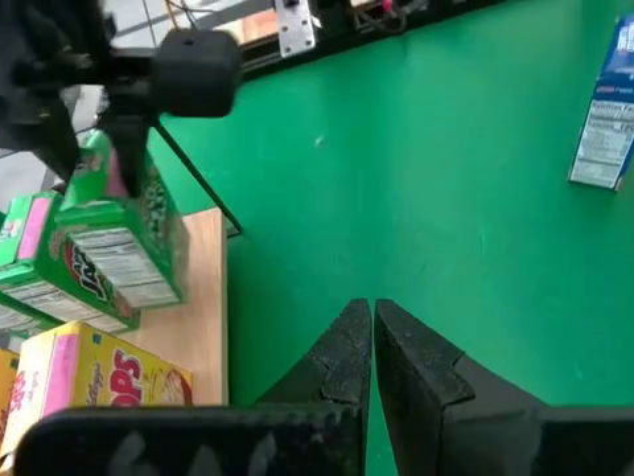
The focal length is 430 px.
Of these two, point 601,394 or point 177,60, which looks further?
point 601,394

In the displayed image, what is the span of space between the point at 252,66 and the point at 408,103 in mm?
242

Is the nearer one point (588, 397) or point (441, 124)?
point (588, 397)

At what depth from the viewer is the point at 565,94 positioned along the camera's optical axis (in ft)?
1.480

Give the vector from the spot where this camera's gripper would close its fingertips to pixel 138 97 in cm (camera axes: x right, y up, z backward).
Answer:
(-11.0, 9.5, -12.3)

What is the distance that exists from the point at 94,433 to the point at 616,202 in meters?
0.445

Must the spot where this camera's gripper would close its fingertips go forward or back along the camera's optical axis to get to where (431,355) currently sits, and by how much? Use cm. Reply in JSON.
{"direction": "back", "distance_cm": 3.6}

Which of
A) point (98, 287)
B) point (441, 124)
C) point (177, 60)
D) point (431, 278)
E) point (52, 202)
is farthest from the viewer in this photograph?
point (441, 124)

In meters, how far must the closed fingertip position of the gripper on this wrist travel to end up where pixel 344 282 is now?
0.300

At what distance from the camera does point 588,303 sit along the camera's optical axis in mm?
336

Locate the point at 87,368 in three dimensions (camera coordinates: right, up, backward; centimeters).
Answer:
(-13.3, -7.6, -25.1)

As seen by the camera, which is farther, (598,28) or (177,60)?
(598,28)

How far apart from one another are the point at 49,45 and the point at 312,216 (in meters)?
0.305

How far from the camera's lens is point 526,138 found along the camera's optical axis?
1.434 feet

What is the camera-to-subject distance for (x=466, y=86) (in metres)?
0.498

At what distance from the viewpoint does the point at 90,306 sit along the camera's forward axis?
0.344 metres

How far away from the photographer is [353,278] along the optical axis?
0.408 meters

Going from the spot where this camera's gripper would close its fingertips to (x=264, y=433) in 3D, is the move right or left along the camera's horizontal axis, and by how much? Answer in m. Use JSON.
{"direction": "left", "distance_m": 0.018}

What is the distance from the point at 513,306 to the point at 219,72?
290 millimetres

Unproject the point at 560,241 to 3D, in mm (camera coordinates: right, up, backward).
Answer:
(216, -3, -369)

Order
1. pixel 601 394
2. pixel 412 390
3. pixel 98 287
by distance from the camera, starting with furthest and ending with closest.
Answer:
pixel 98 287
pixel 601 394
pixel 412 390

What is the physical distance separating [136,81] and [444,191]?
303 millimetres

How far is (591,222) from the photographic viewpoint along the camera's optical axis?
37.0cm

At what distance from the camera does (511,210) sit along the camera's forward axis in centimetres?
39.8

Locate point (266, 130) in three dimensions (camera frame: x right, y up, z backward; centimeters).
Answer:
(-6.5, 13.8, -55.5)

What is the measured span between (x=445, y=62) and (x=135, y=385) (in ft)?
1.604

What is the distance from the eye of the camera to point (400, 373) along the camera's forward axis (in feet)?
0.250
